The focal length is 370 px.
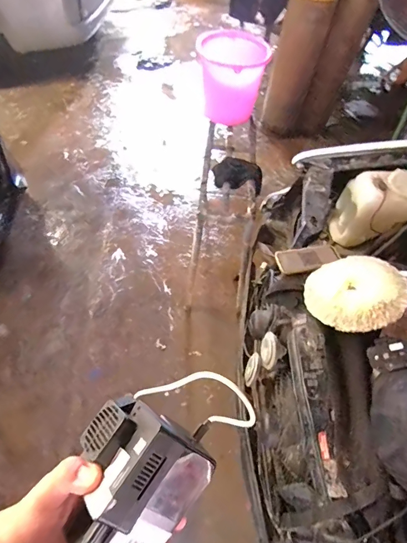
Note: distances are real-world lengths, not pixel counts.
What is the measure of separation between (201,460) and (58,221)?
1.95 metres

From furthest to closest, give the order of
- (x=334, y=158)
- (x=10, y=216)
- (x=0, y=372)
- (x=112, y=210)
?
(x=112, y=210) → (x=10, y=216) → (x=0, y=372) → (x=334, y=158)

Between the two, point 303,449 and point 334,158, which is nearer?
point 303,449

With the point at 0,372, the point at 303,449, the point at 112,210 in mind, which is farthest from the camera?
the point at 112,210

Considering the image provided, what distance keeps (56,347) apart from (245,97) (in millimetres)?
1352

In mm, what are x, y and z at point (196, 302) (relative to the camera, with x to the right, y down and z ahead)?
(-37, 152, 1836)

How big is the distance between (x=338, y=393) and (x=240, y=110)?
4.027 feet

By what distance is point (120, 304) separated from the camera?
69.72 inches

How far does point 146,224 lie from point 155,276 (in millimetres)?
400

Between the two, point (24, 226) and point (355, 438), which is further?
point (24, 226)

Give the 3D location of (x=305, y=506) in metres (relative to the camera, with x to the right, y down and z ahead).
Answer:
(0.216, 0.494, 0.781)

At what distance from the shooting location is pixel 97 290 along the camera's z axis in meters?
1.80

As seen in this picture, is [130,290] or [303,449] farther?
[130,290]

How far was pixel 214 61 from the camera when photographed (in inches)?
57.81

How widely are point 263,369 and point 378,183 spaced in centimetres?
71.7

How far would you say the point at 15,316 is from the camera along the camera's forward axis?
171.0 centimetres

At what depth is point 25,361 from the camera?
1.65 metres

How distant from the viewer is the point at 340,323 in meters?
0.84

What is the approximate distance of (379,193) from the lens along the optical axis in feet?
3.86

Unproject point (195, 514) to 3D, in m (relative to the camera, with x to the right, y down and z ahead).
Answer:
(-0.027, 0.811, 1.239)

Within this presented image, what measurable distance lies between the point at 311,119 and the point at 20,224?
74.24 inches

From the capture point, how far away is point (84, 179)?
2246 mm

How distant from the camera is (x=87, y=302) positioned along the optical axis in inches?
68.90
